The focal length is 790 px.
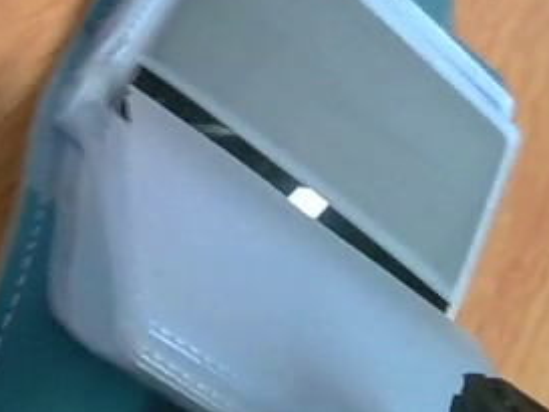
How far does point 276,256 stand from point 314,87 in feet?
0.179

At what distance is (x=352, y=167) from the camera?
0.160 metres

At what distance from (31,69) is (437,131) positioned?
89 mm

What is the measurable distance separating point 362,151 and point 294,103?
0.019 m

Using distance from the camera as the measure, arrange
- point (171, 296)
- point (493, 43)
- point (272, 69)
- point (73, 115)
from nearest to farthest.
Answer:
point (171, 296)
point (73, 115)
point (272, 69)
point (493, 43)

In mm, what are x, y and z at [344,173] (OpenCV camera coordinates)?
(14, -7, 158)

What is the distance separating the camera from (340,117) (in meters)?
0.159

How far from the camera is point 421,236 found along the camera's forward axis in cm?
17.0

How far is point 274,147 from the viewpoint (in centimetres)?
14.8

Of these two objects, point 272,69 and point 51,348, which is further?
point 272,69

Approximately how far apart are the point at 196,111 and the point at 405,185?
0.171ft

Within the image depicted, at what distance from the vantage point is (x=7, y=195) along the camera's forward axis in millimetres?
128

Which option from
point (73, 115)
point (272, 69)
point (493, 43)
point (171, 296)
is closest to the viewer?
point (171, 296)

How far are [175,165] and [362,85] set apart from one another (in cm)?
6.9

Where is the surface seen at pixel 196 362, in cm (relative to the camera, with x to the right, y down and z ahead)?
(-0.9, 1.8, 9.1)

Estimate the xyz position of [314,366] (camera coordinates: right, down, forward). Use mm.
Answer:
(5, 21, 106)

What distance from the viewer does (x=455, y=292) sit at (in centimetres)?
17.5

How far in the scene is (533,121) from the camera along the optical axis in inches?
8.98

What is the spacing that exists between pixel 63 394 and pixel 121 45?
0.207ft

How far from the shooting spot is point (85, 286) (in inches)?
3.57

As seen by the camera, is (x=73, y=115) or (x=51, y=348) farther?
(x=73, y=115)

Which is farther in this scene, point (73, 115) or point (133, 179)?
point (73, 115)

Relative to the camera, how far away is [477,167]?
0.183 m
